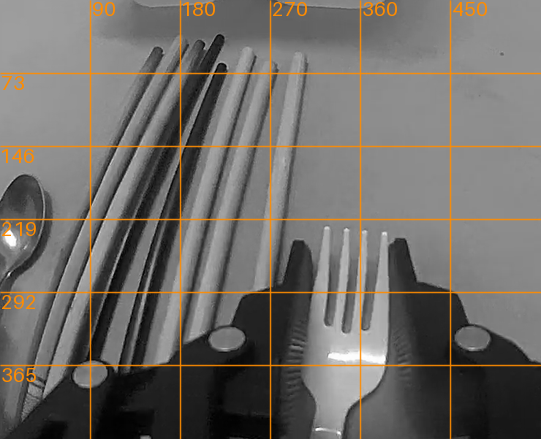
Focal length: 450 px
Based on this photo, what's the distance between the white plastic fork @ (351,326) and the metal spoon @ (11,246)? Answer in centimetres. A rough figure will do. Looks like 13 cm.
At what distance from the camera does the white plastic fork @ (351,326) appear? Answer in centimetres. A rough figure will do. 12 cm, roughly.
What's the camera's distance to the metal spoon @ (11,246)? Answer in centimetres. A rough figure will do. Its depth is about 16 cm.
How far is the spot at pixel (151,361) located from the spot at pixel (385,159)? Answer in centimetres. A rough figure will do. Approximately 10 cm.
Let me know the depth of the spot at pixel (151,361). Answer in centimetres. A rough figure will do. It's about 13 cm away.
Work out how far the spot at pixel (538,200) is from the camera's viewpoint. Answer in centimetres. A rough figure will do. Close to 12 cm.
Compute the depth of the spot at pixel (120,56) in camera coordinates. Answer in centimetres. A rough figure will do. Close to 20 cm.
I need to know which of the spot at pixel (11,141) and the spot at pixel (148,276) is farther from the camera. The farther one is the spot at pixel (11,141).
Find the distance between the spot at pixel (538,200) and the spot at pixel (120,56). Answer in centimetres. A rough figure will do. Best guess: 19 cm.
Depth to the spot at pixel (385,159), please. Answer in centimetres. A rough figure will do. That's 14 cm.
